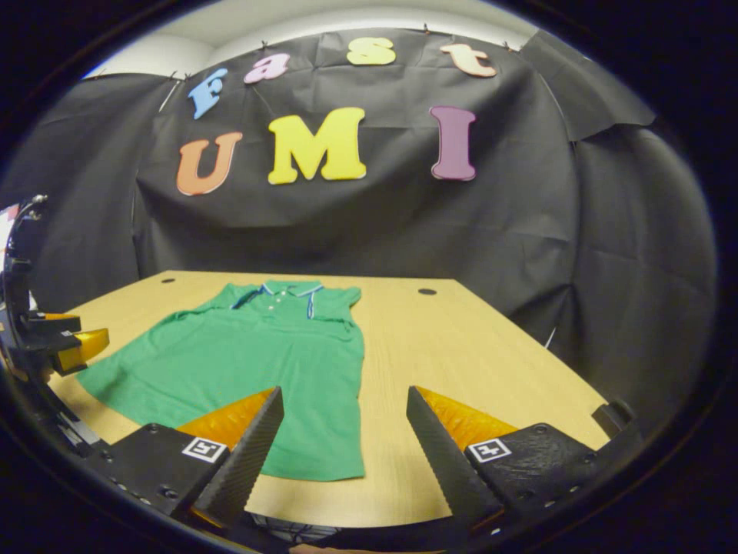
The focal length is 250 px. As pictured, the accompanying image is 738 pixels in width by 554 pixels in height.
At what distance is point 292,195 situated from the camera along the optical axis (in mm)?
760

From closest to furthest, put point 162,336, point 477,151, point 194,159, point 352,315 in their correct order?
point 162,336, point 352,315, point 477,151, point 194,159

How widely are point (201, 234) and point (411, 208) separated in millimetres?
793

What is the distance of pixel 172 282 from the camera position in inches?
25.43

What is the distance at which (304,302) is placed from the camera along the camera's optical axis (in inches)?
21.46

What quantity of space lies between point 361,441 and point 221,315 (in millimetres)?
400

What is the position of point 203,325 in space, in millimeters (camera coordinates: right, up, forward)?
(-321, -105, 392)

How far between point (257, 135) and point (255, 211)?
356mm

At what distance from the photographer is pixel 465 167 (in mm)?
669

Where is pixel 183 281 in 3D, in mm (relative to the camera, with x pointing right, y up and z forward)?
(-628, -11, 663)

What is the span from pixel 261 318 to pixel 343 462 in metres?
0.365

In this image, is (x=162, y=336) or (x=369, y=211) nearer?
(x=162, y=336)

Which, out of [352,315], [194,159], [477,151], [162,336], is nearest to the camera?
[162,336]

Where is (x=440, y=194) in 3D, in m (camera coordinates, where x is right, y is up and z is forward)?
(0.232, 0.299, 0.726)

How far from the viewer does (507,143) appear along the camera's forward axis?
61.1 centimetres

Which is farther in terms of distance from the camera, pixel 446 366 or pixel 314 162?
pixel 314 162

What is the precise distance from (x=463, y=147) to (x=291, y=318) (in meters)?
0.754

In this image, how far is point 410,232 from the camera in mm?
787

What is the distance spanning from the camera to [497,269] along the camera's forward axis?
71.5 centimetres

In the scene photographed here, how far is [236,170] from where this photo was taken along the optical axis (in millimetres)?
739

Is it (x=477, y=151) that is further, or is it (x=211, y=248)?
(x=211, y=248)

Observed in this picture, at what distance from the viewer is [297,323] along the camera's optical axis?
44.2cm

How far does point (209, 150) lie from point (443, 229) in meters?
0.974
